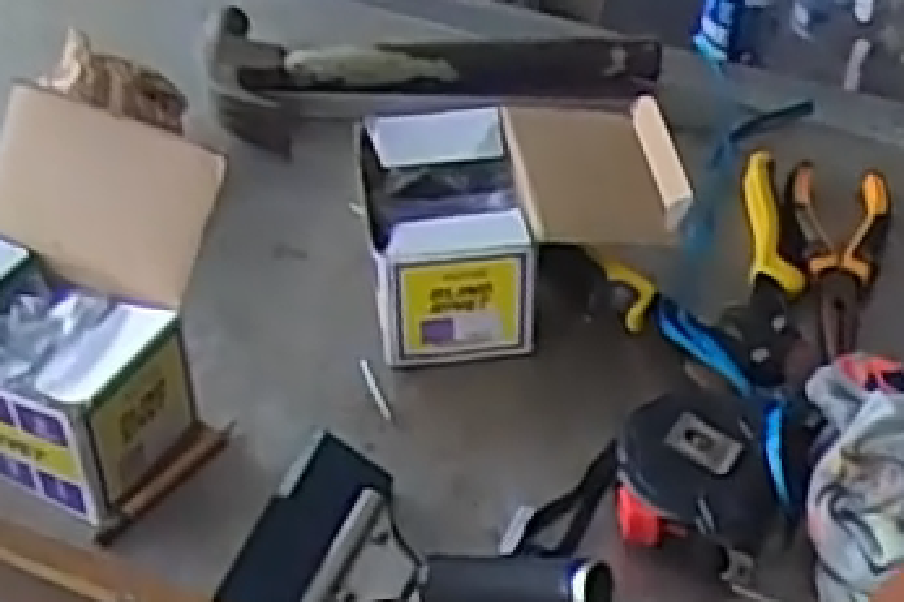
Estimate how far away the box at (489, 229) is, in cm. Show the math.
Edge pixels: (354, 204), (686, 204)
Physical size ≈ 18.0 cm
Apparent size = 686 - 354 = 332 px
Focal length ≈ 1460 px
Depth = focal length · physical size / apparent size = 1460 · 18.0 / 332 = 79.2 cm
